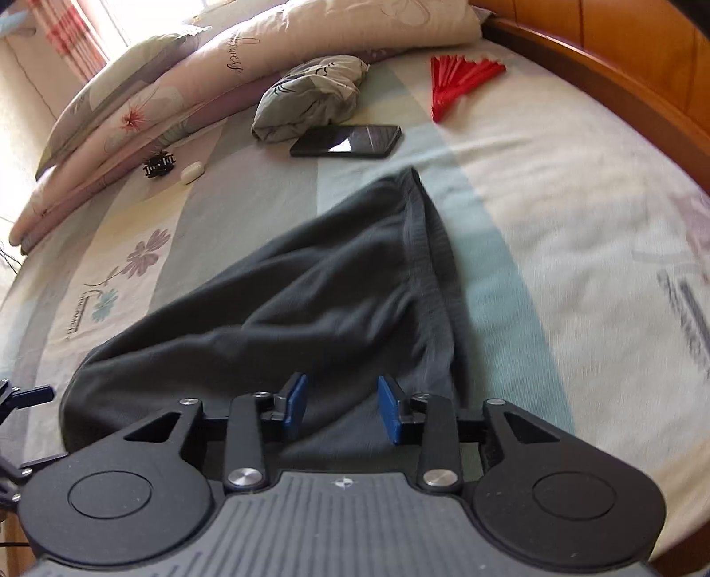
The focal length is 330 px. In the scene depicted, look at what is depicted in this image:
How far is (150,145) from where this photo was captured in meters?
0.742

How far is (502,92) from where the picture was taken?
1.351 feet

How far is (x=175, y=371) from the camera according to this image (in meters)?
0.192

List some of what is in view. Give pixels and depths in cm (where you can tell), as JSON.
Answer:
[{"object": "red folded fan", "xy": [462, 82], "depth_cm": 42.9}, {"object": "small white case", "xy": [192, 172], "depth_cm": 54.2}, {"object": "wooden headboard", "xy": [621, 49]}, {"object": "grey bundled cloth", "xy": [311, 100], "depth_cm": 46.0}, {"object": "phone", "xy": [346, 141], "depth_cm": 43.3}, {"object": "black clip", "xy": [158, 167], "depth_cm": 63.5}]

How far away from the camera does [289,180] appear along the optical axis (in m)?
0.429

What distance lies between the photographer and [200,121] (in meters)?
0.715

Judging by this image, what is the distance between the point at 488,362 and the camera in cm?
21.5

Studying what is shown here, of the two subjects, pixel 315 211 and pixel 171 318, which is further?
pixel 315 211

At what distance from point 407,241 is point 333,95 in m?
0.378

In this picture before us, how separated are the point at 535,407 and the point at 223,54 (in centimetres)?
86.0

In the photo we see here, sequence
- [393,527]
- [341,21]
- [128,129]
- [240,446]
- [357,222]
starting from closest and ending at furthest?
[393,527] < [240,446] < [357,222] < [341,21] < [128,129]

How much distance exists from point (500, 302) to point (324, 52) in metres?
0.677

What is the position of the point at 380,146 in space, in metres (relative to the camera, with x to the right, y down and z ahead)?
(0.050, -0.212, 0.404)

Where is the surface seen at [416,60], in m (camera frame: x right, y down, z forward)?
(0.163, -0.546, 0.576)

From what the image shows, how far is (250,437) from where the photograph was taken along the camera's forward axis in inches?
2.81

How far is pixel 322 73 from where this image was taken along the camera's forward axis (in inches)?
18.49

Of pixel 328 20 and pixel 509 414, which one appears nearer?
pixel 509 414

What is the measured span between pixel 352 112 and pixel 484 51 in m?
0.399
